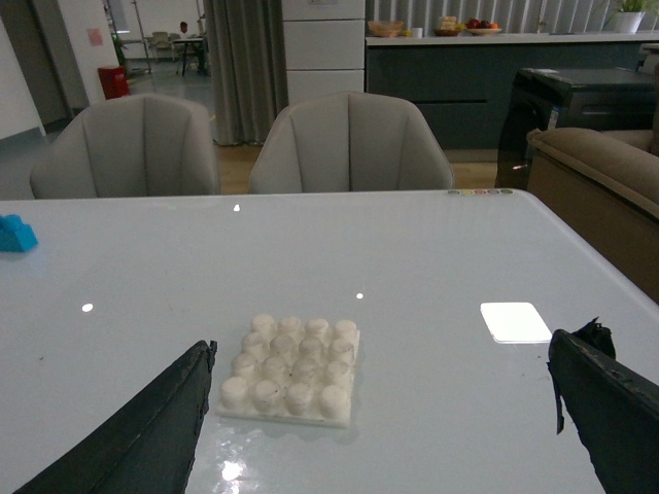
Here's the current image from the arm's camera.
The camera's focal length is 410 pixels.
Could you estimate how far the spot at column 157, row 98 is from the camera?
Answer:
about 39.7 in
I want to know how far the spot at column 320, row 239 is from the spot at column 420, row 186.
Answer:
about 13.6 in
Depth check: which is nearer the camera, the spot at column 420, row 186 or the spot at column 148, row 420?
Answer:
the spot at column 148, row 420
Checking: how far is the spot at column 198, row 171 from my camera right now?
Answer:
about 37.5 in
